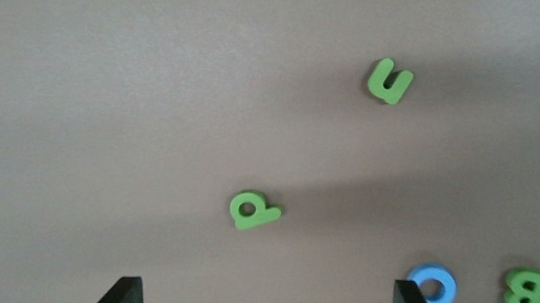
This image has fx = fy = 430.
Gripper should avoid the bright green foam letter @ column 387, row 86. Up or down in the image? down
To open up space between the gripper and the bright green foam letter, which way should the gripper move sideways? left
